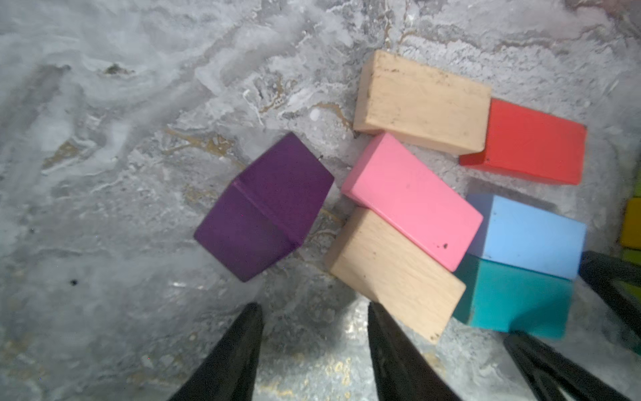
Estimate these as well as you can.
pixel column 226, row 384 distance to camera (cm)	6.3
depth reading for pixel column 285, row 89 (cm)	9.9
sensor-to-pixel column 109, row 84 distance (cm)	8.6
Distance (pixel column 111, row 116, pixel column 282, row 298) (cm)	9.7
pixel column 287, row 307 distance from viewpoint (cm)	10.1
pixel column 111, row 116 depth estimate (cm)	8.6
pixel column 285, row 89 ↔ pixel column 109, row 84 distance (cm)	6.7
